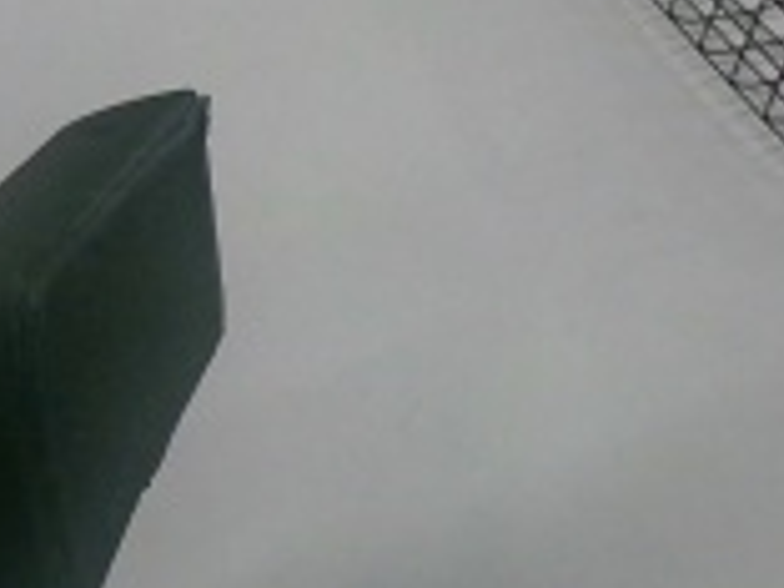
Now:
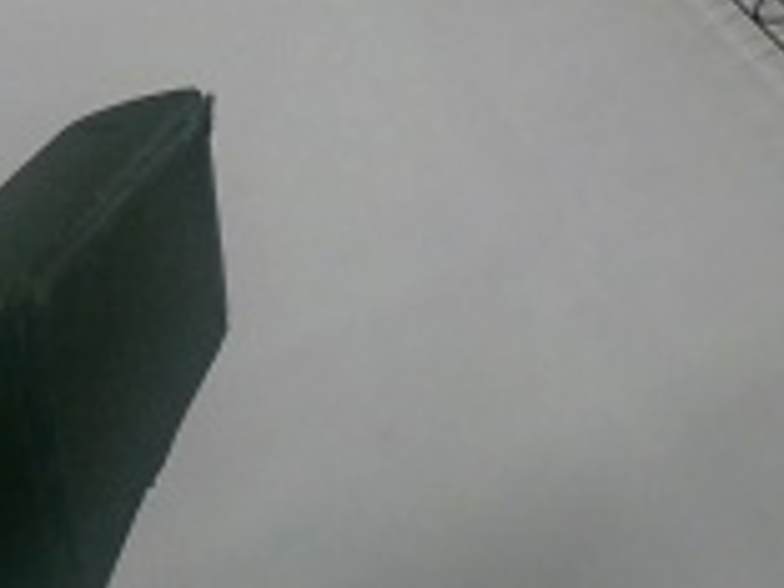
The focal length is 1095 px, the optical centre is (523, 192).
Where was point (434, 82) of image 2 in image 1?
[442, 123]
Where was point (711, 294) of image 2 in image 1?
[687, 320]
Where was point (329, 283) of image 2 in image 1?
[347, 294]
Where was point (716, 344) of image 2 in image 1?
[690, 363]
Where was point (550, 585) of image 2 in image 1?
[543, 561]
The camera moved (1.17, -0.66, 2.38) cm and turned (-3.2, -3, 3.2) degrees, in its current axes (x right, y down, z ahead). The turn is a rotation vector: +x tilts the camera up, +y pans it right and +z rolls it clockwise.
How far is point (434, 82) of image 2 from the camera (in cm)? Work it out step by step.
In image 1: (442, 123)
Lens distortion: small
Without the rotation = (442, 123) rotated by (3.2, 3, -3.2) degrees = (494, 65)
Parallax in x = 494 - 434 = 60 px
Pixels from centre = 494 - 523 = -29 px
Depth = (focal length * move right - pixels from centre * move ahead) / parallax = (1095 * 1.17 - (-29) * 2.38) / 60 = (1281.15 - (-69.02)) / 60 = 1350.17 / 60 = 22.5 cm
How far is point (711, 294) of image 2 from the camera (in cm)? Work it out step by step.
In image 1: (687, 320)
Lens distortion: small
Without the rotation = (687, 320) rotated by (3.2, 3, -3.2) degrees = (750, 248)
Parallax in y = 248 - 294 = -46 px
Pixels from centre = 248 - 192 = 56 px
Depth = (focal length * move down - pixels from centre * move ahead) / parallax = (1095 * (-0.66) - 56 * 2.38) / (-46) = (-722.7 - 133.28) / (-46) = -855.98 / (-46) = 18.6 cm
